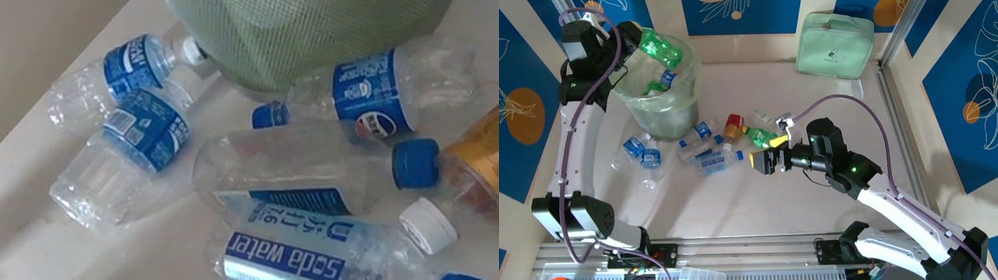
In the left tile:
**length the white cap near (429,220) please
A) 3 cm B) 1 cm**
A)

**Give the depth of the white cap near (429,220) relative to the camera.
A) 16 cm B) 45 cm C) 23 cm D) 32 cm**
D)

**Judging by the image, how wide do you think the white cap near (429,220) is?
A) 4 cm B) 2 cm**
B)

